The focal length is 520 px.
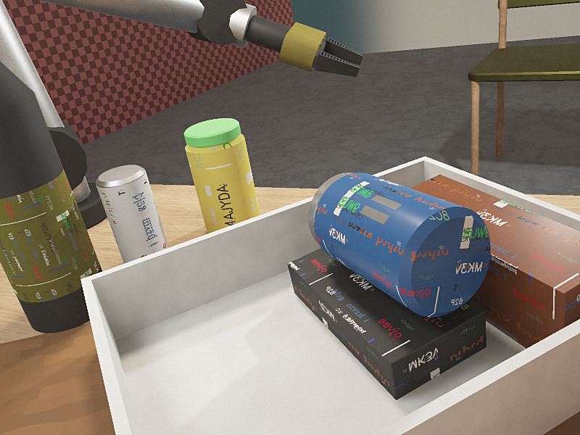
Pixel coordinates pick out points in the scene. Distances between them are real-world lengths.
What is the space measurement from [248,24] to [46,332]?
0.620 metres

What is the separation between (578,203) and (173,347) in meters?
0.487

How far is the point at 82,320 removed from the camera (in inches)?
21.46

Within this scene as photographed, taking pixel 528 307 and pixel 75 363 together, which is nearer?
pixel 528 307

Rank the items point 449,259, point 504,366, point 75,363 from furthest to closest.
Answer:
point 75,363
point 449,259
point 504,366

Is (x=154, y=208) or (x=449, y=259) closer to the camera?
(x=449, y=259)

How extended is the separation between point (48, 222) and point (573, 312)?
456mm

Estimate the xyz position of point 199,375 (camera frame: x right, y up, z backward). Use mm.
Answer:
(-79, -136, -446)

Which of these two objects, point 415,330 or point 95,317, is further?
point 95,317

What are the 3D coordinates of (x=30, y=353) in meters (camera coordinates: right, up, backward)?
(-0.260, -0.136, -0.516)

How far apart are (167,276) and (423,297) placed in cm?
25.9

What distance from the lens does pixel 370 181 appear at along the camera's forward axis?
43.7 cm

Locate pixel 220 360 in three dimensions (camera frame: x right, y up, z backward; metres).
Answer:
(-0.062, -0.127, -0.458)

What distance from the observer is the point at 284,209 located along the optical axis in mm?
543

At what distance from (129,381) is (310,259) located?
200mm

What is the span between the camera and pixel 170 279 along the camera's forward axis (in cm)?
51.1

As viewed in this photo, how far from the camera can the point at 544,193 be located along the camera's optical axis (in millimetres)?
1898

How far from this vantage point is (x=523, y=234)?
0.418 m

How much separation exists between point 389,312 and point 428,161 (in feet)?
0.794

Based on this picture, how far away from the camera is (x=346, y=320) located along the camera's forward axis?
0.421 metres

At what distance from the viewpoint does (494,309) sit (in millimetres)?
431

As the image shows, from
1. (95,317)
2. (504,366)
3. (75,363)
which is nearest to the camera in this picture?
(504,366)

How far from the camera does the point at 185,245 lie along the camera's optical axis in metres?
0.507
